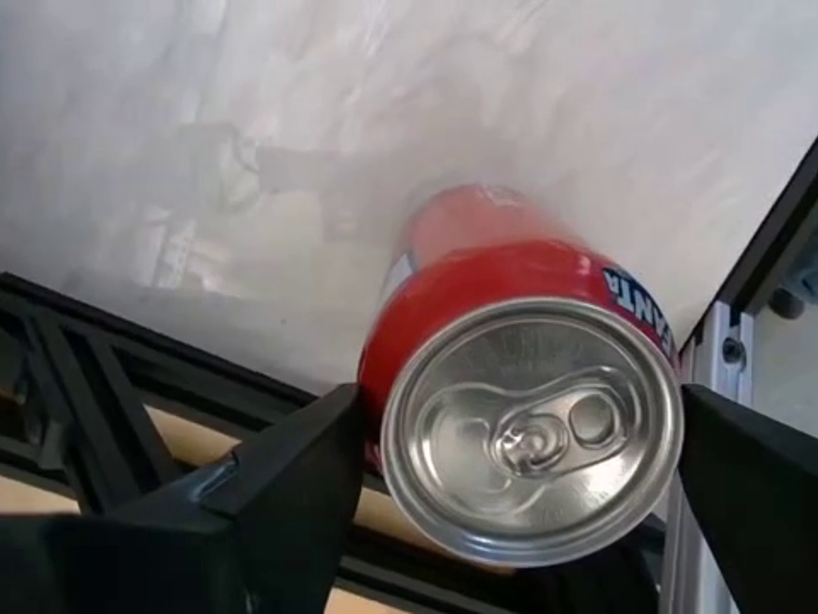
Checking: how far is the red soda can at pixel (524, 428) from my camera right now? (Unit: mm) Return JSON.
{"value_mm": 95}
